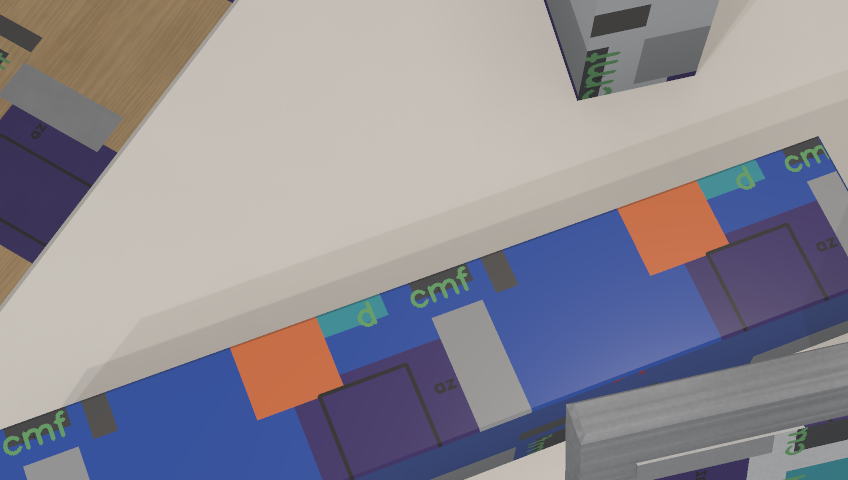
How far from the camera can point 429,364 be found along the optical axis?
431 millimetres

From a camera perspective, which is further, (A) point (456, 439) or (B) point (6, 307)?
(B) point (6, 307)

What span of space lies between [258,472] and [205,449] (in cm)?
1.4

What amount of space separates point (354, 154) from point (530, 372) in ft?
0.326

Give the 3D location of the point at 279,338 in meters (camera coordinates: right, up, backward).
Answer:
(-0.036, -0.024, -0.433)

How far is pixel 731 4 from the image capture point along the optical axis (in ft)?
1.712

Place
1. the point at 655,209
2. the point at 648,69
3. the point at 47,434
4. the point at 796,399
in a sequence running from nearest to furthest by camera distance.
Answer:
1. the point at 796,399
2. the point at 47,434
3. the point at 655,209
4. the point at 648,69

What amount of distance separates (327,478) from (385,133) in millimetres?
121

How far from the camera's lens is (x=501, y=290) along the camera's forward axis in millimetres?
440

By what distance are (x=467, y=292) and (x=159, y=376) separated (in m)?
0.079

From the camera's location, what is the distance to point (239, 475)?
0.418m

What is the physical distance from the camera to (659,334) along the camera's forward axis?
43.6 centimetres

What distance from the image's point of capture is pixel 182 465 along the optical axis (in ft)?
1.375

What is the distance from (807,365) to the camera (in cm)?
26.9

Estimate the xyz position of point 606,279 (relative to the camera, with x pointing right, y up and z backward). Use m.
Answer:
(0.046, -0.010, -0.442)

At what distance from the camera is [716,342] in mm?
436

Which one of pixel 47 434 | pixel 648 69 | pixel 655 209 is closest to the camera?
pixel 47 434

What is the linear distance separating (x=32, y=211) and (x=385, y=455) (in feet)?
3.833

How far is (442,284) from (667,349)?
0.058m

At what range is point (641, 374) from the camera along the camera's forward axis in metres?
0.435

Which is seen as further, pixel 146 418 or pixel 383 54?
pixel 383 54

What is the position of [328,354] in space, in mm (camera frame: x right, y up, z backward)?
(-24, -28, -432)
